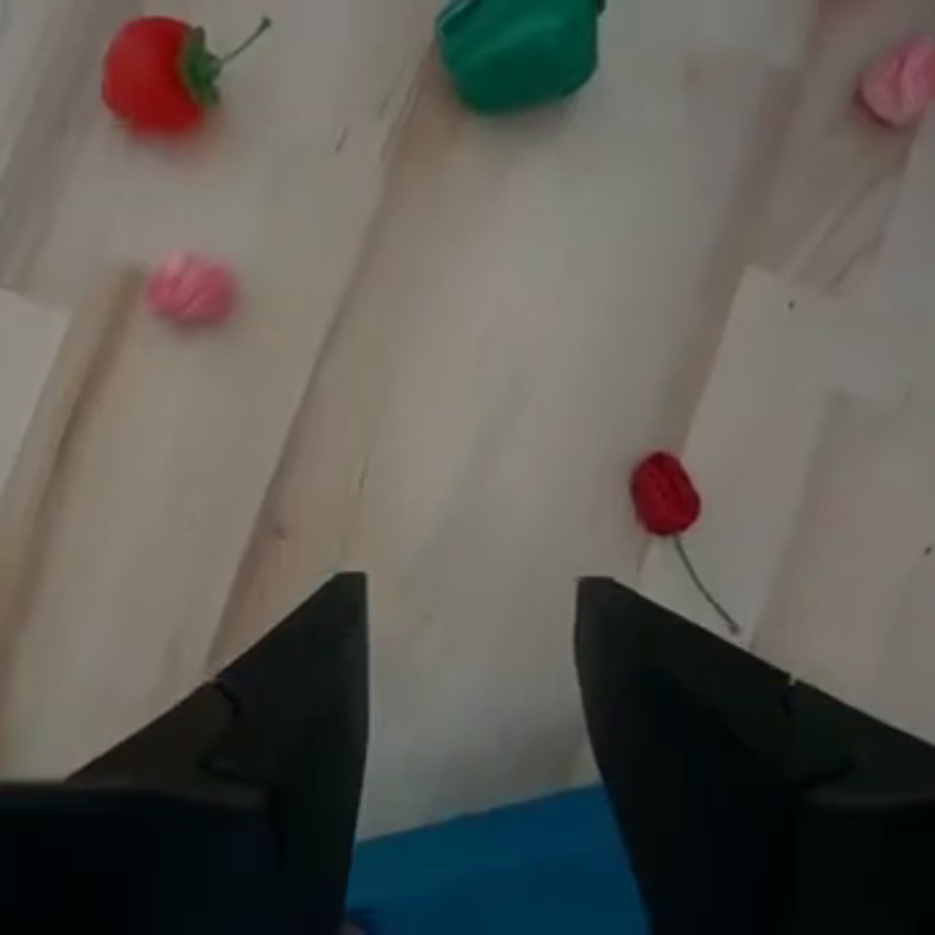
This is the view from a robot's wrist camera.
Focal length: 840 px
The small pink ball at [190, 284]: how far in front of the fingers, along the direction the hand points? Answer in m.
0.216
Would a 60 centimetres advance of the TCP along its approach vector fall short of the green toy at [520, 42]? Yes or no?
No.
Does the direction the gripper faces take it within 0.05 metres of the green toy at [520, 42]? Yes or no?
No.
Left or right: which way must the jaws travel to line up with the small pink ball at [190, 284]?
left
